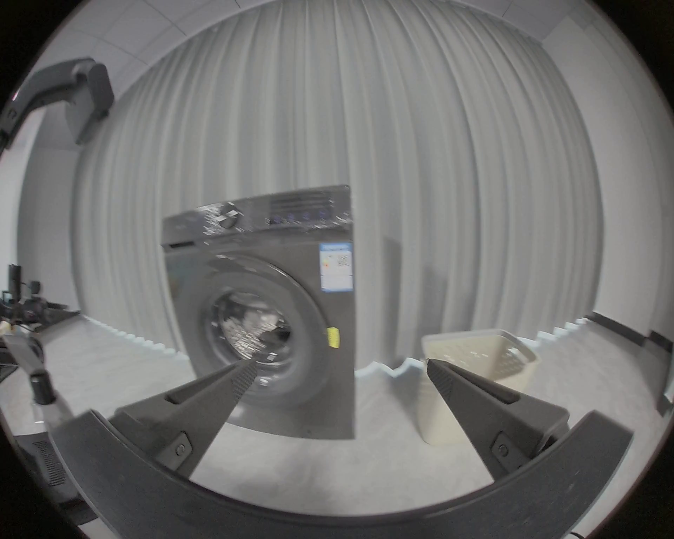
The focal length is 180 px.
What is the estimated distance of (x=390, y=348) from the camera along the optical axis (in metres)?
0.901

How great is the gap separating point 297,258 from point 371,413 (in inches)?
28.38

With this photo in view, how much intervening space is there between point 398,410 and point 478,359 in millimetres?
402

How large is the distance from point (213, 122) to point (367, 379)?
1.669 metres

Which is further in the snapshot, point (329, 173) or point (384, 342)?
point (384, 342)

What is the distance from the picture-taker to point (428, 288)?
0.829m

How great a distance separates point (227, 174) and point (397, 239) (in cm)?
99.1

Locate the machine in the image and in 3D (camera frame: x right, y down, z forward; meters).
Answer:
(274, 302), at (-0.154, 0.084, 0.435)

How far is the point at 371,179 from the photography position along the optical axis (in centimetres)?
74.4

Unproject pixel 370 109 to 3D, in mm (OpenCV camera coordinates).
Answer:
(161, -752, 683)

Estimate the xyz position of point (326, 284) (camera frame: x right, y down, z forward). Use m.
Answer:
(-0.024, 0.034, 0.411)

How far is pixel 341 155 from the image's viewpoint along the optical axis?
2.441 feet

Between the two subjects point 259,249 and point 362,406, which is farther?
point 362,406

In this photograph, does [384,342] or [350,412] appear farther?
[384,342]

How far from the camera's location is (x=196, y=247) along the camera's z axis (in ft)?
1.379

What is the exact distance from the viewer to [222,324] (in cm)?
51.5

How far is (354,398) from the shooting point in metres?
0.463

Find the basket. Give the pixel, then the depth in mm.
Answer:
(478,358), 582 mm

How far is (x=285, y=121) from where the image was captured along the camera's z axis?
0.763m
